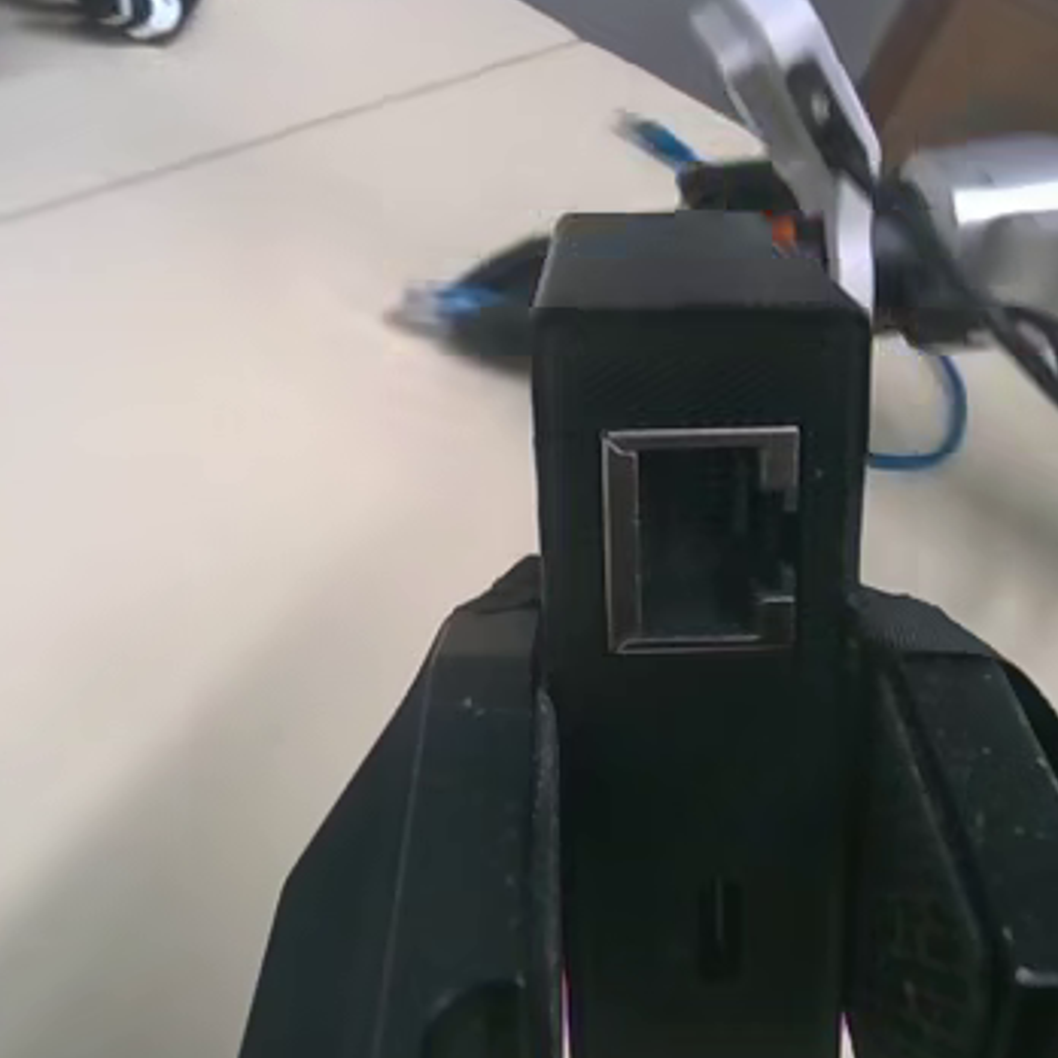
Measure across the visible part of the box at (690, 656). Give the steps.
Real size: about 2.0 cm
Edge pixels: (533, 656), (852, 656)
Size in pixels = 852 - 533 = 319 px
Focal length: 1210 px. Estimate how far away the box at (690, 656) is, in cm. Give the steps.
Depth = focal length * real size / size in pixels = 1210 * 2.0 / 319 = 7.6 cm
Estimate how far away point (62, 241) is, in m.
0.310
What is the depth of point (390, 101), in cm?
48.9
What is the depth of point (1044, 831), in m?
0.064
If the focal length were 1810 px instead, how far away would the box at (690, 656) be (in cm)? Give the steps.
Depth = focal length * real size / size in pixels = 1810 * 2.0 / 319 = 11.3 cm
